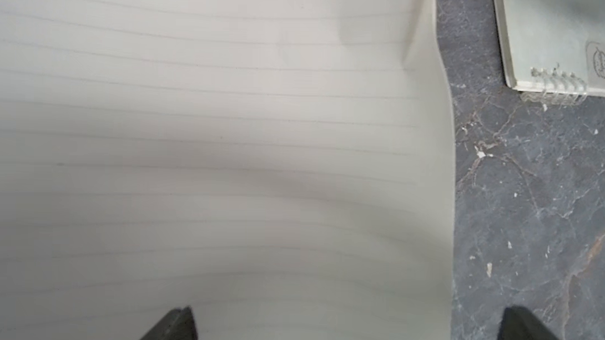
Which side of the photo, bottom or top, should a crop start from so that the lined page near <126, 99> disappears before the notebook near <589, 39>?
bottom
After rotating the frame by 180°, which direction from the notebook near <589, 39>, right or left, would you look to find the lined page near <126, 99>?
right
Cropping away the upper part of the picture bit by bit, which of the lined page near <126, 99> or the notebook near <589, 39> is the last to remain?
the lined page
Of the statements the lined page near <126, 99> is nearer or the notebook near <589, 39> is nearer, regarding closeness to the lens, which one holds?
the lined page is nearer
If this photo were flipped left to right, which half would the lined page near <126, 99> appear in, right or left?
right
